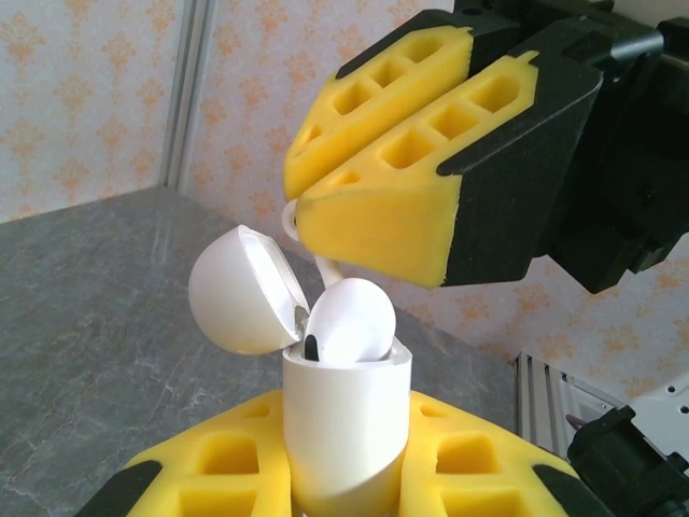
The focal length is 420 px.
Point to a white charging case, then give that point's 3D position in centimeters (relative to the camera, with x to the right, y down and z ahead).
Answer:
(345, 432), at (0.1, 2.5, 6.0)

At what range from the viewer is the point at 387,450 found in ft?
0.204

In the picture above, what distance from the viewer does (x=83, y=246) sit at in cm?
56.5

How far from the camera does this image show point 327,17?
0.646 m

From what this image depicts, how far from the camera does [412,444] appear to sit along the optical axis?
0.218 feet

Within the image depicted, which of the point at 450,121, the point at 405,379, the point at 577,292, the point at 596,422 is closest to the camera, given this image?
the point at 405,379

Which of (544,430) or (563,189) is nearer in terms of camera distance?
(563,189)

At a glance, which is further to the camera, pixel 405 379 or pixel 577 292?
pixel 577 292

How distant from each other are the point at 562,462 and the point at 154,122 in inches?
32.57

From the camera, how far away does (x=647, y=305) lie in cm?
61.6

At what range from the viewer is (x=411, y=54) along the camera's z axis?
4.81 inches

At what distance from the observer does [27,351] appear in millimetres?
401

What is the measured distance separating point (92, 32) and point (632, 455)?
2.566 feet

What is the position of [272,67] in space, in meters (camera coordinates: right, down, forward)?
(-0.111, -0.320, 0.703)

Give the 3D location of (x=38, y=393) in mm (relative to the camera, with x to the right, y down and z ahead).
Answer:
(-265, 118, 369)

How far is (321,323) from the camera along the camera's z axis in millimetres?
68

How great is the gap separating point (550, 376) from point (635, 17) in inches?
26.41

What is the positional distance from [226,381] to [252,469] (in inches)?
16.06
